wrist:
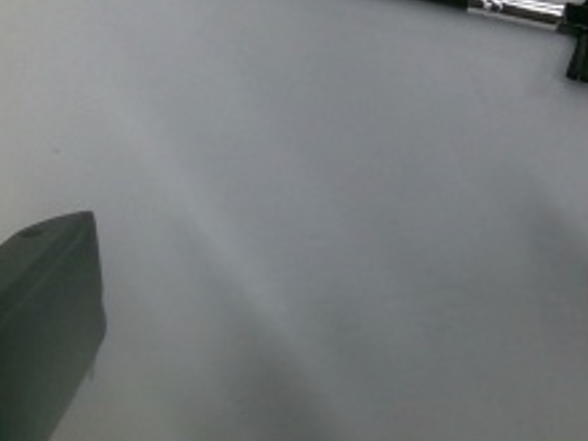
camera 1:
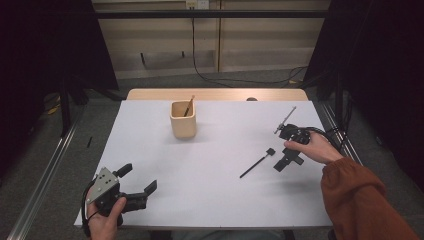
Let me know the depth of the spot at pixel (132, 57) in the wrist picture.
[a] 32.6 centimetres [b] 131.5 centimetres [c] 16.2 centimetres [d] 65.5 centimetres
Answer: c
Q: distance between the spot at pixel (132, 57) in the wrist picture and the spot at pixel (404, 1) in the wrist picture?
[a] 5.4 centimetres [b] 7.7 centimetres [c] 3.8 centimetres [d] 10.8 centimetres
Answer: b
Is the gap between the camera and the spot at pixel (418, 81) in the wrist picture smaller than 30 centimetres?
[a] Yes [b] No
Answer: a
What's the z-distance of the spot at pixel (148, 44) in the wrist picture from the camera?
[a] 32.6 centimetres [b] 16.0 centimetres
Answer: b
